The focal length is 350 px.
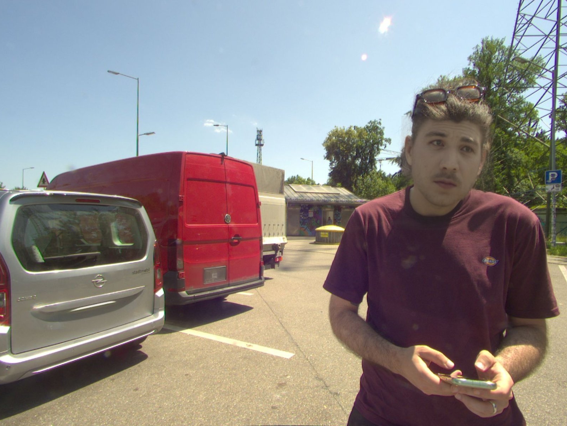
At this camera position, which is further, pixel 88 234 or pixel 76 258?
pixel 88 234

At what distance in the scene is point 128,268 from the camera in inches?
139

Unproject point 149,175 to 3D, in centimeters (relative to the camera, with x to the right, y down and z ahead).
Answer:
(-220, -56, 531)

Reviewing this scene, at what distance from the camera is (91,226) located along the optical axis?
130 inches

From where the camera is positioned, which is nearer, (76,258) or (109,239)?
(76,258)

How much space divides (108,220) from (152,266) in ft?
2.89

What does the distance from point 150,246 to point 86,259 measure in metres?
0.76

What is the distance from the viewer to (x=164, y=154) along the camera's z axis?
521 centimetres

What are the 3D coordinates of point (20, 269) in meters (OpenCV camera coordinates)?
(-2.19, 0.44, 2.75)

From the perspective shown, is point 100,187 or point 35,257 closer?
point 35,257

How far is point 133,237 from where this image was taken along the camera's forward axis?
3.86 meters

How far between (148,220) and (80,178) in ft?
12.4

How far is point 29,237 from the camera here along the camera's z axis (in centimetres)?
297

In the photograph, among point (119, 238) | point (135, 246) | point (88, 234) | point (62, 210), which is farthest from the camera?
point (135, 246)

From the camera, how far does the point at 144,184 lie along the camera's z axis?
538 cm

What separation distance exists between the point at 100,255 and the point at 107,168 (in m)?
3.40

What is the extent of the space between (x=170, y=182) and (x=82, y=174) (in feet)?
9.09

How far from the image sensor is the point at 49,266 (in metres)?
2.94

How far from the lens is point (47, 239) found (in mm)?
3031

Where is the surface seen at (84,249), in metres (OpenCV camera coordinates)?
(-1.94, 0.32, 3.20)

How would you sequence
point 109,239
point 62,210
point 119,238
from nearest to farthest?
point 62,210 → point 119,238 → point 109,239

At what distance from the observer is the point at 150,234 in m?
3.88

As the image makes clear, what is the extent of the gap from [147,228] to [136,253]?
283 millimetres
